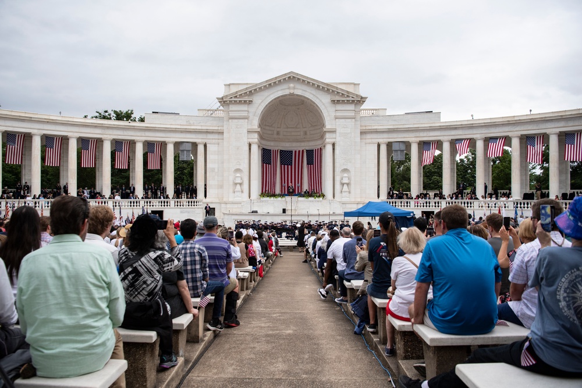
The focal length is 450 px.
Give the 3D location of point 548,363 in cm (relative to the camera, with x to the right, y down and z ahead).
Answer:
(211, 139, 369)

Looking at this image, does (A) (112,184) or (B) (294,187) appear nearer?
(B) (294,187)

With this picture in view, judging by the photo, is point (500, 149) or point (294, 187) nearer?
point (500, 149)

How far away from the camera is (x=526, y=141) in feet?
132

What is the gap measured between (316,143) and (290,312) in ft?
127

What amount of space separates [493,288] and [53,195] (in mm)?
40872

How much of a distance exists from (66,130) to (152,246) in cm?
3995

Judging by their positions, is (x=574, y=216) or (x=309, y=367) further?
(x=309, y=367)

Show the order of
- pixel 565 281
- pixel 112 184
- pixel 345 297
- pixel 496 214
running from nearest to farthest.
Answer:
pixel 565 281
pixel 496 214
pixel 345 297
pixel 112 184

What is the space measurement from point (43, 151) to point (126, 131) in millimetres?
31120

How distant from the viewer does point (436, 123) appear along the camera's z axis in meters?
43.1

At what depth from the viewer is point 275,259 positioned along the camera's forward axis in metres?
25.8

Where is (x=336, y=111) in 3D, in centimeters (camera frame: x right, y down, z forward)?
(437, -794, 4366)

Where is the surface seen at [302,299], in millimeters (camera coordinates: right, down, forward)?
(323, 2869, 12219)

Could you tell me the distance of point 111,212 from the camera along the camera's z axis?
6.04 meters

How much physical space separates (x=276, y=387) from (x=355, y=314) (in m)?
3.70

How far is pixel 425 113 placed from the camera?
150 ft

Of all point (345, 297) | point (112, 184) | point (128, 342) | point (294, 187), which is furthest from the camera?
point (112, 184)

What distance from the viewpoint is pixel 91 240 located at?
18.4 feet

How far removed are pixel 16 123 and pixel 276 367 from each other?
39932mm

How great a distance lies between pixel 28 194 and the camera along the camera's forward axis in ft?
128

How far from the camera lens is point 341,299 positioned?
10883mm

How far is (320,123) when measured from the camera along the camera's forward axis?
46.9m
